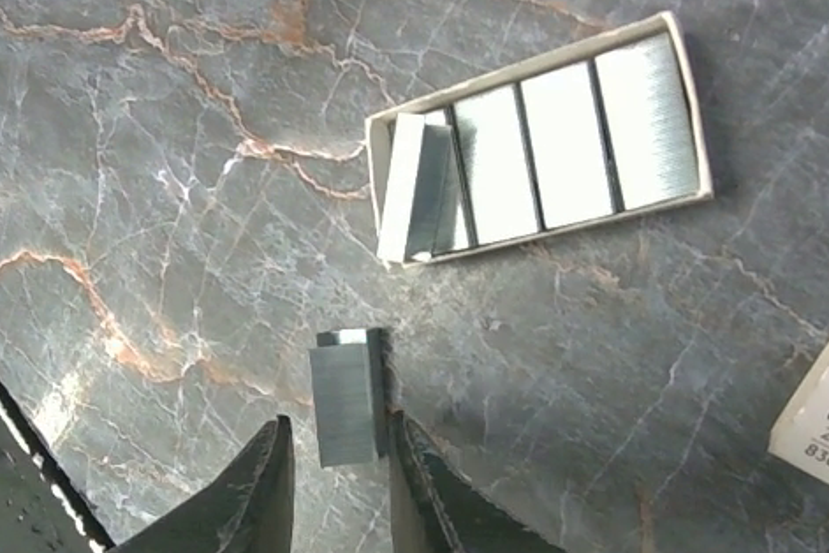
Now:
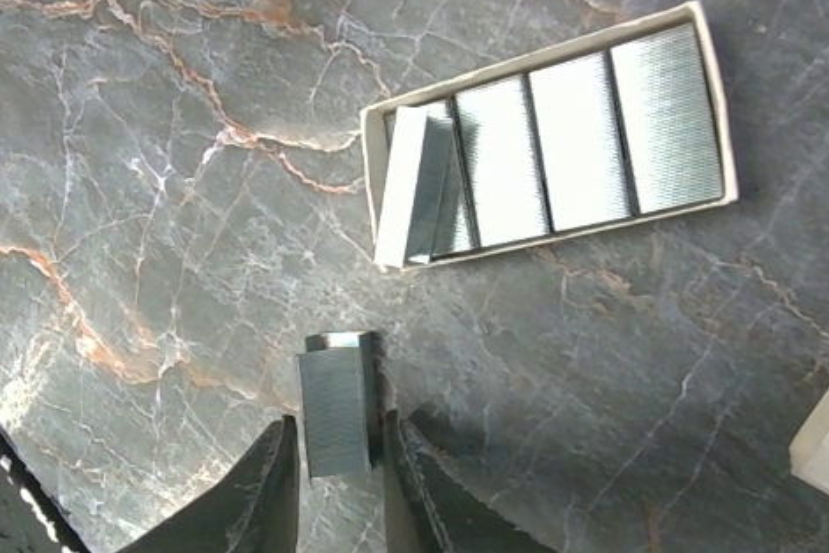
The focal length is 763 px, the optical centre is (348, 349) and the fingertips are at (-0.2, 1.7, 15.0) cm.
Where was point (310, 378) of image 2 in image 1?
[321, 373]
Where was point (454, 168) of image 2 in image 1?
[453, 171]
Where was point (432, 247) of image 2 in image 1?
[432, 245]
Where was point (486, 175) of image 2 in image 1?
[482, 177]
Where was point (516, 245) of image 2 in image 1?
[510, 242]
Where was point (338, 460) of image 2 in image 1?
[348, 450]
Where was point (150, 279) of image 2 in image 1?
[174, 282]
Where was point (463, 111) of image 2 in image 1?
[461, 118]
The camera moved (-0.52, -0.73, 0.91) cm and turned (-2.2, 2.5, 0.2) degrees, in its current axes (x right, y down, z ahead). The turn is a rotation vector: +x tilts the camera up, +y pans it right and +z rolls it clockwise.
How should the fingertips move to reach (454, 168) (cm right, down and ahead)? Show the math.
Match in image 1: (453, 171)
Lens distortion: small
Corrected for the turn = (453, 171) rotated by (2.2, -2.5, -0.2) degrees = (419, 140)
Shift in x = 419 − 454 = -35 px
Pixels from centre = 419 − 348 = 71 px
Depth = (focal length × move right − pixels from centre × move ahead) / shift = (763 × (-0.52) − 71 × 0.91) / (-35) = (-396.76 − 64.61) / (-35) = -461.37 / (-35) = 13.2 cm
Right of the camera = (x − centre x) × depth / focal length = (454 − 348) × 13.2 / 763 = 1.8 cm
Down from the camera = (y − centre y) × depth / focal length = (168 − 349) × 13.2 / 763 = -3.1 cm
From the fingertips = (right, down, depth) − fingertips = (1.8, -3.1, 13.2) − (-0.2, 1.7, 15.0) = (2.0, -4.8, -1.8) cm
Would closing now pinch that exact spot? no
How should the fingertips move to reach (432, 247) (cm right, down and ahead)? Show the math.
Match in image 1: (432, 245)
Lens distortion: small
Corrected for the turn = (432, 245) rotated by (2.2, -2.5, -0.2) degrees = (398, 215)
Shift in x = 398 − 432 = -34 px
Pixels from centre = 398 − 348 = 50 px
Depth = (focal length × move right − pixels from centre × move ahead) / shift = (763 × (-0.52) − 50 × 0.91) / (-34) = (-396.76 − 45.5) / (-34) = -442.26 / (-34) = 13.0 cm
Right of the camera = (x − centre x) × depth / focal length = (432 − 348) × 13.0 / 763 = 1.4 cm
Down from the camera = (y − centre y) × depth / focal length = (247 − 349) × 13.0 / 763 = -1.7 cm
From the fingertips = (right, down, depth) − fingertips = (1.4, -1.7, 13.0) − (-0.2, 1.7, 15.0) = (1.6, -3.4, -2.0) cm
Would closing now pinch that exact spot? no
